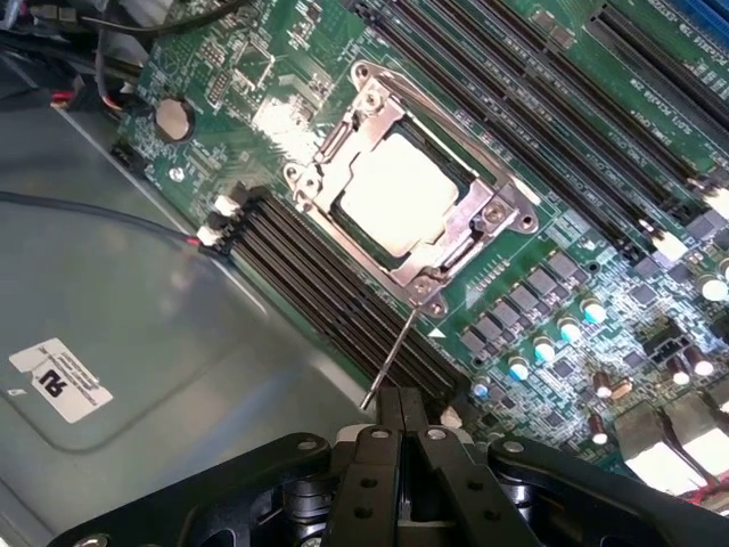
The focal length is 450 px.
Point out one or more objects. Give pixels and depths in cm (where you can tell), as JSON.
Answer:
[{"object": "socket", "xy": [501, 212], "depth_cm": 18.1}, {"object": "thin wire lever", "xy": [393, 353]}, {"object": "green motherboard", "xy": [547, 246], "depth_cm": 18.6}]

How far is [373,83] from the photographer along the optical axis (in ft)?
0.61

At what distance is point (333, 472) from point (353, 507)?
1.00 inches

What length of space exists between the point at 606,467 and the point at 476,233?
126mm

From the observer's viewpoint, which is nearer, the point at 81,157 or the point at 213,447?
the point at 213,447

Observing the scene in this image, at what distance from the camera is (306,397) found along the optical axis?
0.22m

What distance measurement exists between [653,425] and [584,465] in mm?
112

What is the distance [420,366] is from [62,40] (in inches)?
10.29

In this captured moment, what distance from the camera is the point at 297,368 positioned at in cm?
22.4

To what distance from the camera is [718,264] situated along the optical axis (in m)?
0.17

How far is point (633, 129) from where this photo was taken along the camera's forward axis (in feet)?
0.53

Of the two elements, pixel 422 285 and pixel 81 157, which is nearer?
pixel 422 285

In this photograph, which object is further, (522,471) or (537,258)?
(537,258)

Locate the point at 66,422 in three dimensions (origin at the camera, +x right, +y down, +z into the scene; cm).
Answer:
(-9.4, 4.5, 14.0)

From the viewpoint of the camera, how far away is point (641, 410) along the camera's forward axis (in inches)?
7.53

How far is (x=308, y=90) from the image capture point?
201 millimetres

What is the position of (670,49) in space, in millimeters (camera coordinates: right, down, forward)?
(105, -79, 152)

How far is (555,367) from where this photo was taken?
20.0 centimetres
